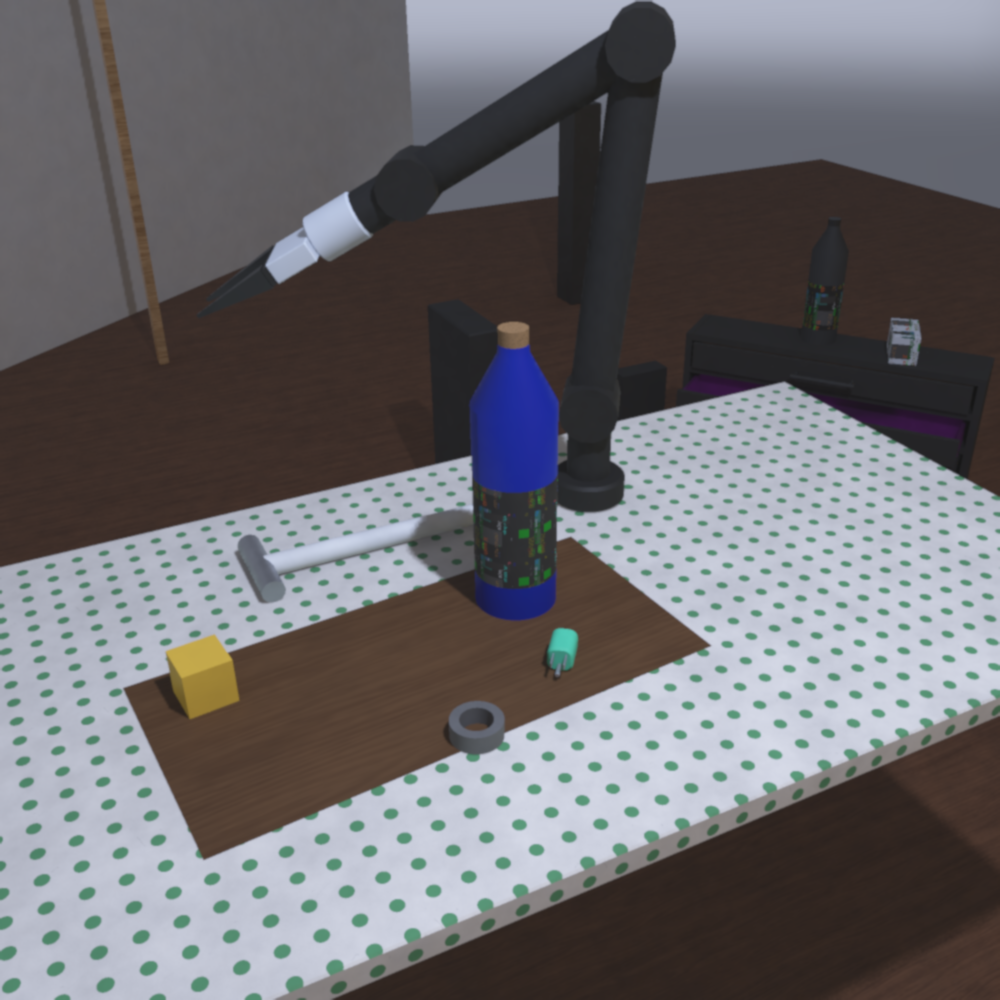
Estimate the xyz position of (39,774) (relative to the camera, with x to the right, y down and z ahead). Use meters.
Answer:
(-0.407, 0.243, 0.957)

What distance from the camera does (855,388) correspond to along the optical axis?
268.2 cm

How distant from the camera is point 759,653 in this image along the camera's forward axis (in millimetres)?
1092

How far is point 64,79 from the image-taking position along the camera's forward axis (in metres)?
3.890

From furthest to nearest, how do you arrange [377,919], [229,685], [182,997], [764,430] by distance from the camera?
[764,430] → [229,685] → [377,919] → [182,997]

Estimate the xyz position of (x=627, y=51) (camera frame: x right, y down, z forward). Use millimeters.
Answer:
(128, -449, 1083)

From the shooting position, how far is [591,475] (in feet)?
4.385

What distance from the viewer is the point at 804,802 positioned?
2013 mm

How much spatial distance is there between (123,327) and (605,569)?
354.2cm

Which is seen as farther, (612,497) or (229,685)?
(612,497)

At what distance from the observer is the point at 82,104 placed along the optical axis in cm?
398.3

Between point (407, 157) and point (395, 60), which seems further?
point (395, 60)

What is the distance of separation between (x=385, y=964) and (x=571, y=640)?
373 millimetres

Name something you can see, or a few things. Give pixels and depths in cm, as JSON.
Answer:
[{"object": "bottle", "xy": [514, 482], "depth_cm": 106.5}]

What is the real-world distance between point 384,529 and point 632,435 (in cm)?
43.6

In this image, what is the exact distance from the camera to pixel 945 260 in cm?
489.1

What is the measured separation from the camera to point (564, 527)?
4.310ft

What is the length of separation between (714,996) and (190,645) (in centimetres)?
108.5
